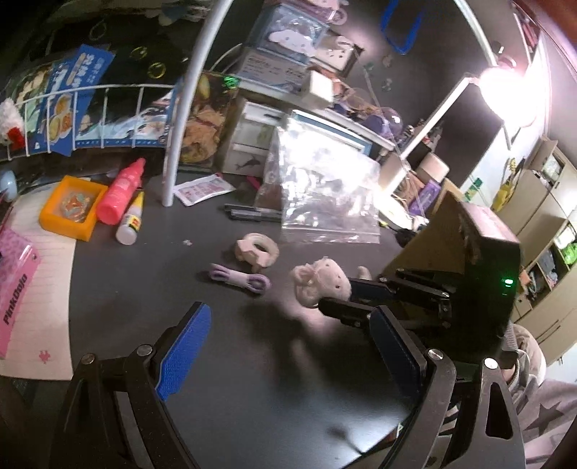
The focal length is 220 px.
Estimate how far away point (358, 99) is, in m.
0.392
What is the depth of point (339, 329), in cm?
22.5
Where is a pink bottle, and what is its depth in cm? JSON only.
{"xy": [111, 209], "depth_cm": 17.1}
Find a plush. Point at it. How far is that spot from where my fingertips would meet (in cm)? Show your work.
Where the fingertips would meet: pixel (287, 303), depth ≈ 13.1 cm
Plush: pixel (323, 279), depth ≈ 19.3 cm
Ahead = object depth - fingertip depth = 19.3 - 13.1 = 6.2 cm
Right of the fingertips ≈ 3.2 cm
Down from the fingertips ≈ -0.5 cm
Total distance = √(ahead² + right² + down²) = √(6.2² + 3.2² + (-0.5)²) = 7.0 cm
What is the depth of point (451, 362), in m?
0.060
